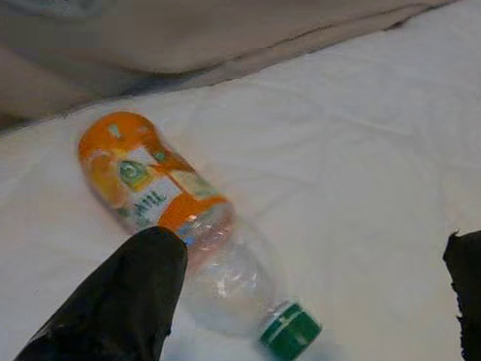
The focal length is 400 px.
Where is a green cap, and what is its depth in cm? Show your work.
Position in the image: (290, 334)
Opposite edges: (271, 352), (309, 315)
Span in pixels = √((309 − 271)² + (352 − 315)²) = 53 px
Physical span ≈ 3.0 cm
Depth = focal length × physical span ÷ span in pixels = 400 × 3.0 ÷ 53 = 22.6 cm
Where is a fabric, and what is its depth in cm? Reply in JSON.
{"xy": [379, 143], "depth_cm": 37.1}
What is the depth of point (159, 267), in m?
0.088
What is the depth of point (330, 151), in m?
0.352
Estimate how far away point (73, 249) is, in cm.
25.7
